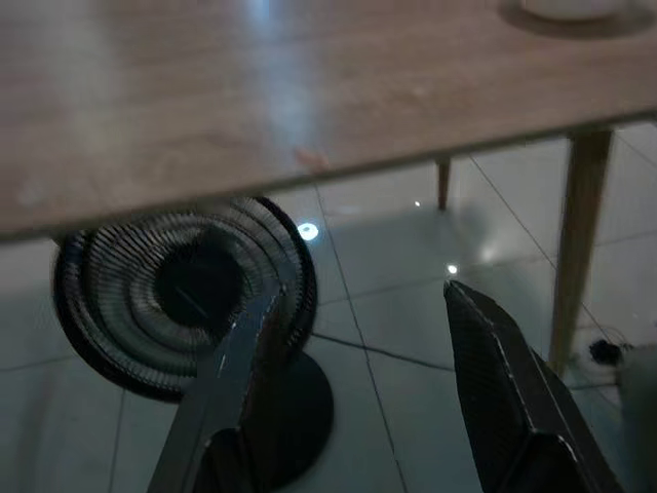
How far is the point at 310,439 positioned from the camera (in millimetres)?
852

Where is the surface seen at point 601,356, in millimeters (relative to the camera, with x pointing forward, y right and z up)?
(893, 573, -241)

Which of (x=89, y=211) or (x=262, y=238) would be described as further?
(x=262, y=238)

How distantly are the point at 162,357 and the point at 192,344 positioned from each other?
0.137ft

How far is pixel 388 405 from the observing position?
89.7 centimetres

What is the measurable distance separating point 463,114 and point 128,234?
0.434 m

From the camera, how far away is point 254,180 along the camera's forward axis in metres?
0.278

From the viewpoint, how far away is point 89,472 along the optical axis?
87.2 cm

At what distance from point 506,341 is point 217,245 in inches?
20.51

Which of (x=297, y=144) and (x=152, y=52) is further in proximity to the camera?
(x=152, y=52)

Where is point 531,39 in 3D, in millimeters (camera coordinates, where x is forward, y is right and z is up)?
(357, 169, 174)

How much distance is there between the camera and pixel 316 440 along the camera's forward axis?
85.1 centimetres

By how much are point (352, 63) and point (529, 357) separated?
1.111 ft

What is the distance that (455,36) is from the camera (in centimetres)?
37.3

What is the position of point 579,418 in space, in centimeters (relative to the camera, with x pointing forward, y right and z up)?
(6.7, 4.0, -2.8)

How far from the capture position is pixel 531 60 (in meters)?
0.335

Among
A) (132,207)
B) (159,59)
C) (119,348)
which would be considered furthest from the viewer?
(119,348)

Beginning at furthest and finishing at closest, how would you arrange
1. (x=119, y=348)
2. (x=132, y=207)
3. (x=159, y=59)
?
(x=119, y=348)
(x=159, y=59)
(x=132, y=207)

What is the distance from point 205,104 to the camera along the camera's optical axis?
352 mm

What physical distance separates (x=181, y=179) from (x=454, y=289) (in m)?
0.224

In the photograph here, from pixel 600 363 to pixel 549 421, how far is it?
100.5 cm

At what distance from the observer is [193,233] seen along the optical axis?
0.557 m
